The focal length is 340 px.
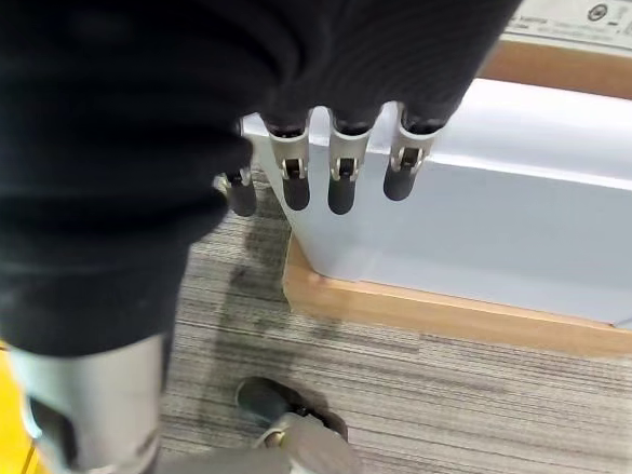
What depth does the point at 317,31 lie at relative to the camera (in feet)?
0.210

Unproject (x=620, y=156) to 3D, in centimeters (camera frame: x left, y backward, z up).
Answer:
(-12.9, -15.3, 3.4)

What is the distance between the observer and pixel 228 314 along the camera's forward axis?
1.931 feet

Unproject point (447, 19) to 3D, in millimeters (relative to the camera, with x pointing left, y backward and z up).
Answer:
(-24, -66, 39)

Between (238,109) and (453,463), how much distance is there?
2.128 feet

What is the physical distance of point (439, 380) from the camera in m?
0.582

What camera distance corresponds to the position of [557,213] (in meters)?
0.204

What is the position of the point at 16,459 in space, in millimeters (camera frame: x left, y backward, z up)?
(304, -313, -226)

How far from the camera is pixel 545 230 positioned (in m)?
0.228

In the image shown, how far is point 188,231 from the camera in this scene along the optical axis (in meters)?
0.063

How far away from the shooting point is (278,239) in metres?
0.650

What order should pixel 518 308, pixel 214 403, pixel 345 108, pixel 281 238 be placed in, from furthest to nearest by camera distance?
1. pixel 281 238
2. pixel 214 403
3. pixel 518 308
4. pixel 345 108

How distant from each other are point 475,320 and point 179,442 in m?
0.486

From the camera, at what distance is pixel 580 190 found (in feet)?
0.592

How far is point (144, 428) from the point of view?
6.4 cm

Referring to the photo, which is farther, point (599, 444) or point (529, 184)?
point (599, 444)

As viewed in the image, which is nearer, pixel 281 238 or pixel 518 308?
pixel 518 308

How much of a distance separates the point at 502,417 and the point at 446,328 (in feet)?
0.563

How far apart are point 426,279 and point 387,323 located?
0.766ft

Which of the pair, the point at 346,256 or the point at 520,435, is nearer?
the point at 346,256

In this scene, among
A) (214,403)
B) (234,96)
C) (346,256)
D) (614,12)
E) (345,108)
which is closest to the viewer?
(234,96)

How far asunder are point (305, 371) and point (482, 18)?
1.873 ft

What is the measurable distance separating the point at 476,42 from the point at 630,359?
78.7cm
